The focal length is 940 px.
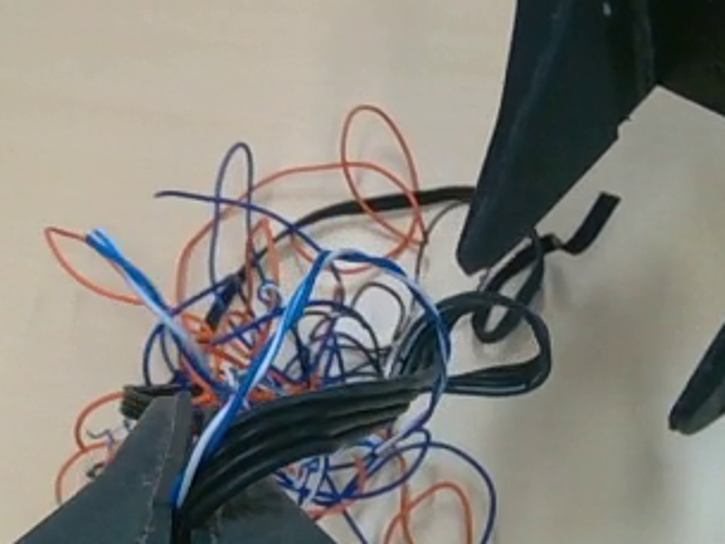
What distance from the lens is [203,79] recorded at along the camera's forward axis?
41.6 centimetres

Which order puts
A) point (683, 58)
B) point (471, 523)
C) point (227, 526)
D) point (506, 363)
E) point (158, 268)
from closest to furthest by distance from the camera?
point (227, 526), point (683, 58), point (471, 523), point (506, 363), point (158, 268)

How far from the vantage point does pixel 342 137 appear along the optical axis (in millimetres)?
398

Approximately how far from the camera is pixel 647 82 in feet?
0.89

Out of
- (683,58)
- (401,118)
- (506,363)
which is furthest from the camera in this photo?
(401,118)

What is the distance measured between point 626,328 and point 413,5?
0.17m

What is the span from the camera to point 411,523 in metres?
0.33

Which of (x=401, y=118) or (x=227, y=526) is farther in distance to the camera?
(x=401, y=118)

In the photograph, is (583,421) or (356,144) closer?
(583,421)

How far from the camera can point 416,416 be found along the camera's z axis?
0.34m

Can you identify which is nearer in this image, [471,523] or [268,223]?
[471,523]

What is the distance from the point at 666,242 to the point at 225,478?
0.30 m

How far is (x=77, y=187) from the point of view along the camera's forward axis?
1.294 ft

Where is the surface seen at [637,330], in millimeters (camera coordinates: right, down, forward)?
(99, 22, 354)

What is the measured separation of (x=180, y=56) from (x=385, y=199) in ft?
0.40

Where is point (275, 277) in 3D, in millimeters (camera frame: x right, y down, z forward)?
(-35, 2, 370)

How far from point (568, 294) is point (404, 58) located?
5.07 inches

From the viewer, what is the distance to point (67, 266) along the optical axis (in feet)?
1.24

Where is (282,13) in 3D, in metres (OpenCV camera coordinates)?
(-0.037, -0.118, 0.431)

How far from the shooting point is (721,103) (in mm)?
260

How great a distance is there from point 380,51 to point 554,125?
0.18m

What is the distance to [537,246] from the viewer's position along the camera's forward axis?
1.205 feet

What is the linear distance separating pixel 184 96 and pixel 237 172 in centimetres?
4.9
